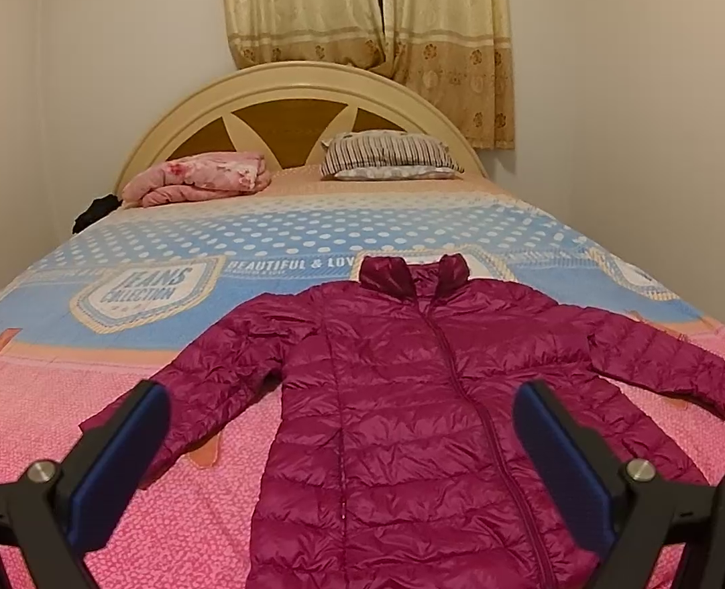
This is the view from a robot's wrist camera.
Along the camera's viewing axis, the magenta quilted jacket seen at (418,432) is 0.40 m out.
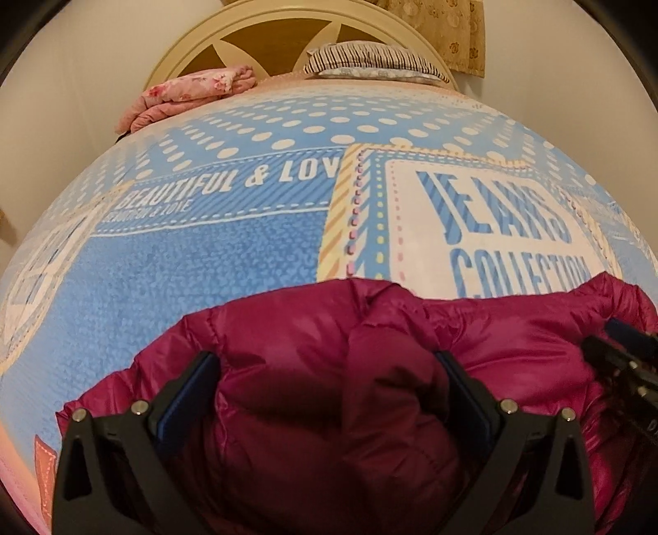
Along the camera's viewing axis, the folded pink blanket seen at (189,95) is 0.61 m out.
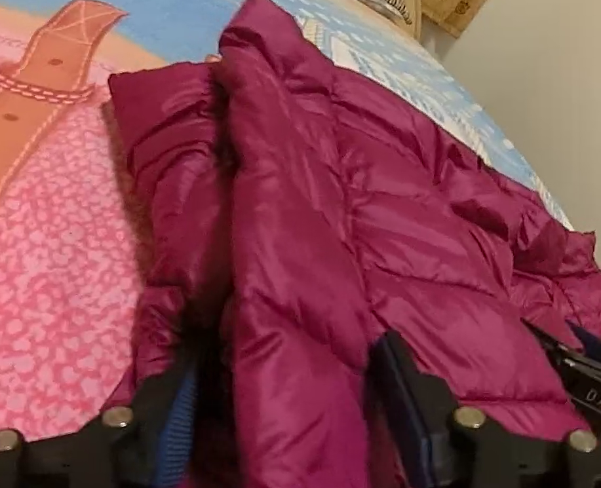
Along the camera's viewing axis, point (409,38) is 1.21 m out.
